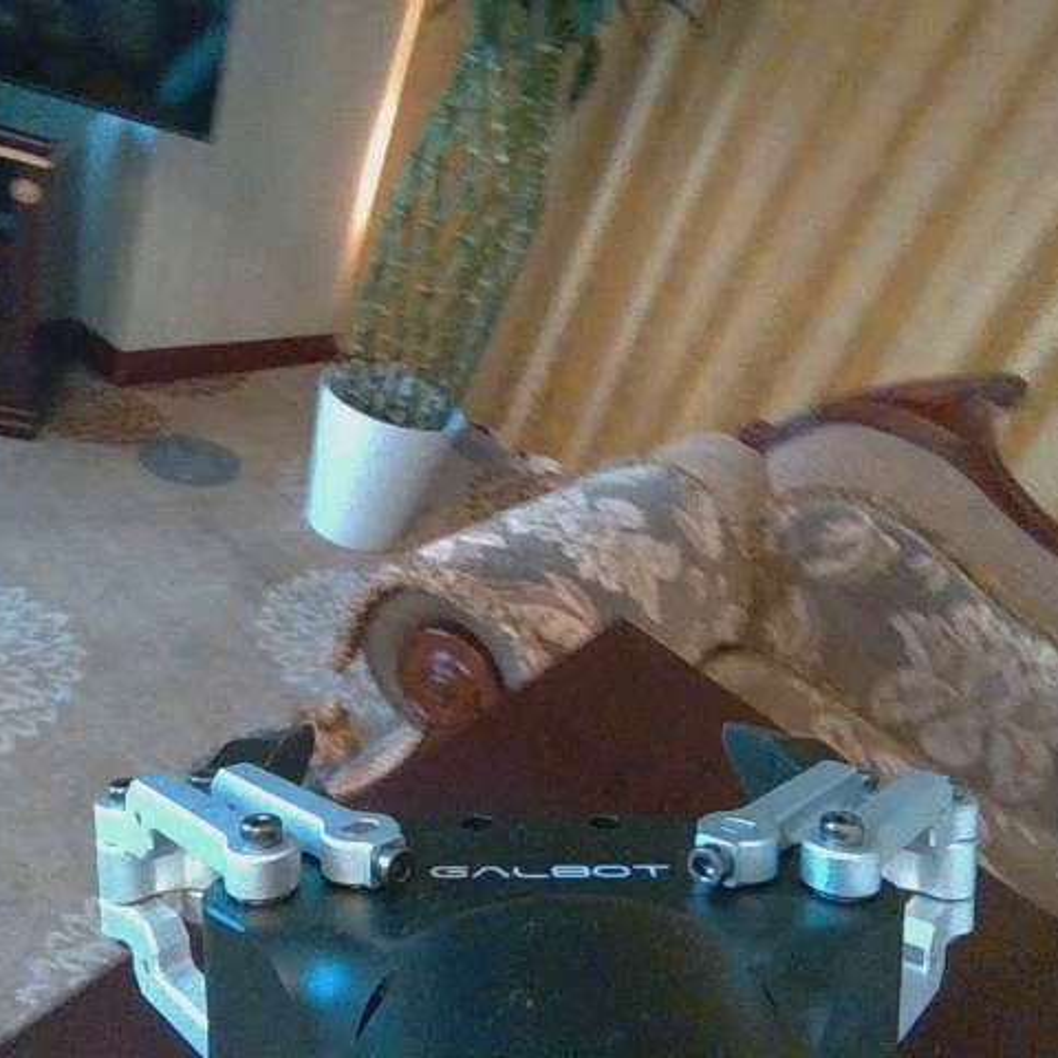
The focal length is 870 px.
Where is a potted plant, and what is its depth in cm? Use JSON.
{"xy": [466, 203], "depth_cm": 180.4}
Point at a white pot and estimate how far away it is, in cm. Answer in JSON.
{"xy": [373, 468], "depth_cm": 190.9}
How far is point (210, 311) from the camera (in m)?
2.409
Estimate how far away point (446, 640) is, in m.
0.971
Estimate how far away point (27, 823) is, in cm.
118.1
